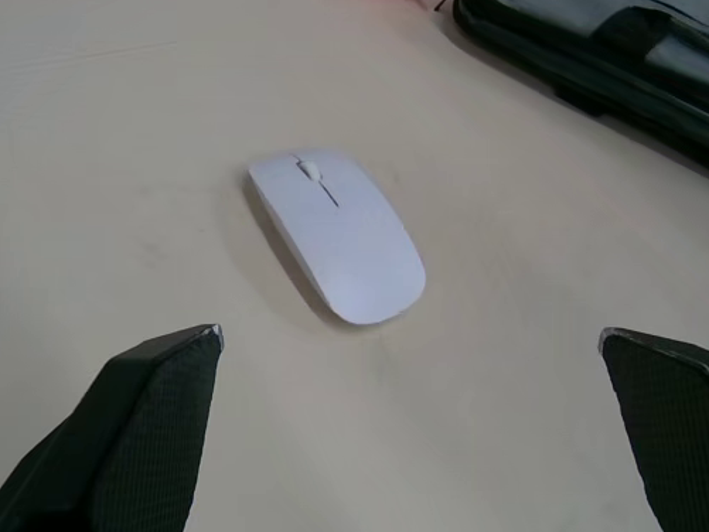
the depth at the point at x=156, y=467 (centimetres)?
Approximately 7.0 centimeters
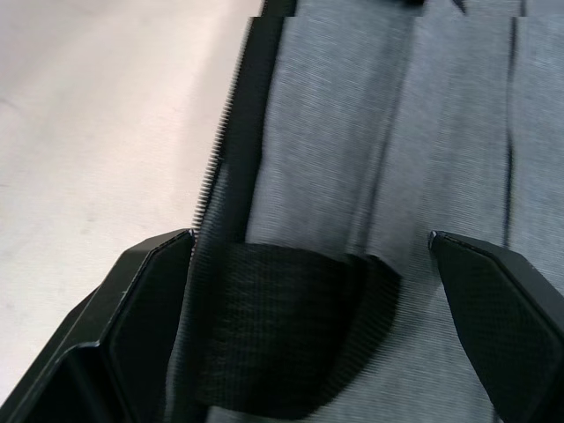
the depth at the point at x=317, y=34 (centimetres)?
Approximately 11.6 centimeters
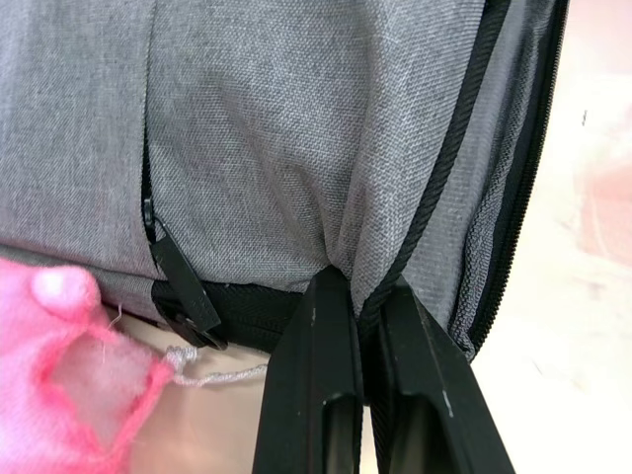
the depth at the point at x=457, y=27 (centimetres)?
Approximately 7.0 centimeters
